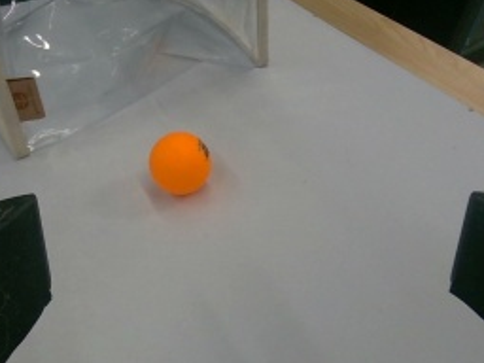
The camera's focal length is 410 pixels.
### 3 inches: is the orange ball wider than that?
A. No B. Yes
A

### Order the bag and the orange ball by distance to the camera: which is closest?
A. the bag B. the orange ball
B

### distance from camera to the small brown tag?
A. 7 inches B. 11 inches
B

